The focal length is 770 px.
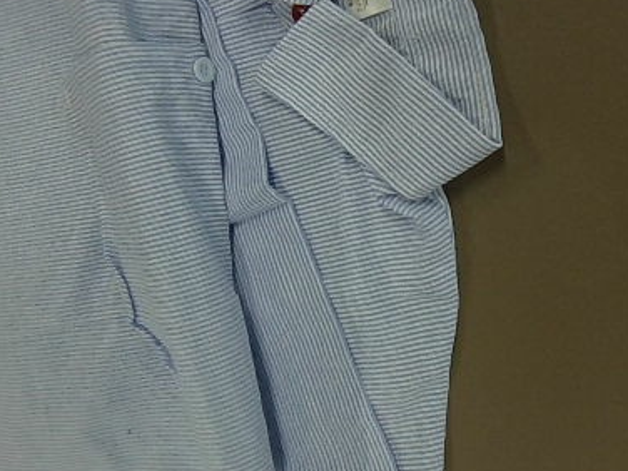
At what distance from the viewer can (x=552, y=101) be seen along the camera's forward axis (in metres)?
0.306

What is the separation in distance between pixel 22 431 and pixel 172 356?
15.7 cm

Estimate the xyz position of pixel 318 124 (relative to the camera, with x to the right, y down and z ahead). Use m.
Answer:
(0.002, -0.051, 0.353)

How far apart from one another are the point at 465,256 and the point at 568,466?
0.333 feet

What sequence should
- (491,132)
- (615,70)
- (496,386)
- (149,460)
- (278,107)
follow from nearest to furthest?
(615,70) < (491,132) < (496,386) < (278,107) < (149,460)

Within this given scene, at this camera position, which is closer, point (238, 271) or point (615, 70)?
point (615, 70)

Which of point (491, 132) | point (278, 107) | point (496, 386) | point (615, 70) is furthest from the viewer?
point (278, 107)

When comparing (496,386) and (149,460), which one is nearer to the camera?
(496,386)

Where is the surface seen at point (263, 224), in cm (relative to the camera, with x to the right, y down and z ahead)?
(-2.4, -0.5, 37.8)

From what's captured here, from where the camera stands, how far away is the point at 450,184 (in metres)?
0.335

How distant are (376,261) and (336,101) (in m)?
0.075

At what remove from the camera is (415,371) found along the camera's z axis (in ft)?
1.161

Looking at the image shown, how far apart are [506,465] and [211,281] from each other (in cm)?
16.2

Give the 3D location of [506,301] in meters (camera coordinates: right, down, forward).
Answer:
(0.084, 0.029, 0.330)

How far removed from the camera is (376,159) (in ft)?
1.108

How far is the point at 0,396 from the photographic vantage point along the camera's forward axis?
1.609ft

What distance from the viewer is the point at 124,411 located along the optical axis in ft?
1.433

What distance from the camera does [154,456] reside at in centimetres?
42.6

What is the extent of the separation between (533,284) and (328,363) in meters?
0.110

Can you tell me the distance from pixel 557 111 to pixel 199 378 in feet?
0.676

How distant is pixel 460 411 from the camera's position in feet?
1.144

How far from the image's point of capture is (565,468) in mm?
329

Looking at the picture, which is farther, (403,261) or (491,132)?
(403,261)
